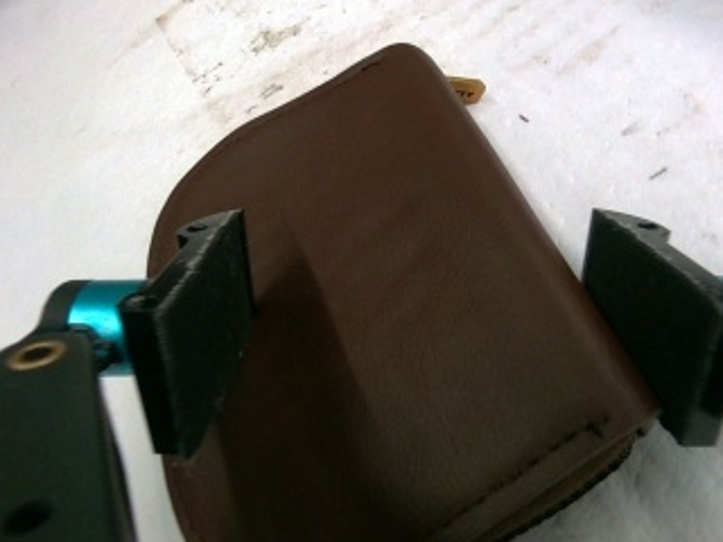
- pouch pixel: (396, 315)
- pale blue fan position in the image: Pale blue fan not found
